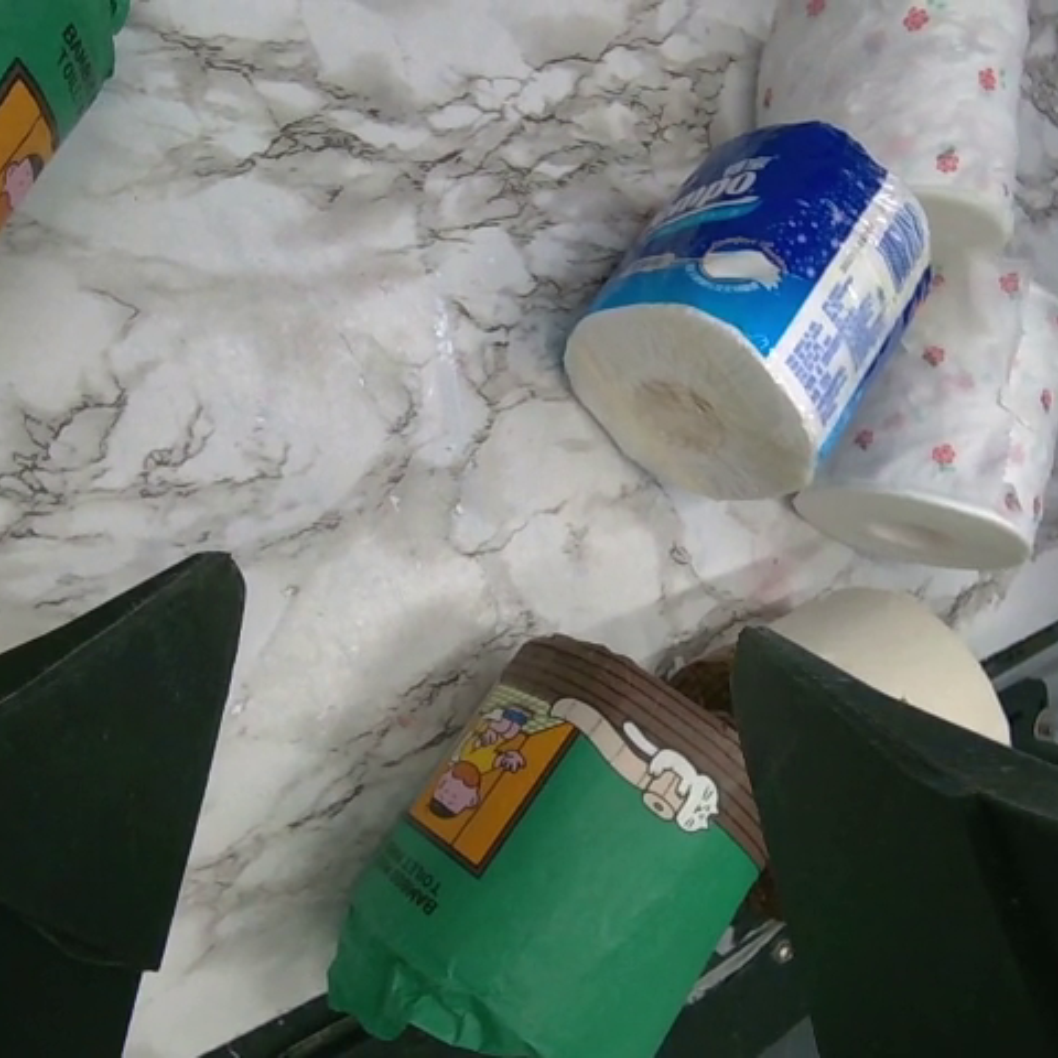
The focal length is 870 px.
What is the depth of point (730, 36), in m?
0.416
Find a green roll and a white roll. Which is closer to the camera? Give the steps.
Green roll: at (541, 913), depth ≈ 25.7 cm
White roll: at (933, 479), depth ≈ 37.2 cm
Comparison: 25.7 < 37.2
Closer to the camera: green roll
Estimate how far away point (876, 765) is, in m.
0.099
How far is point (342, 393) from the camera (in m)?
0.314
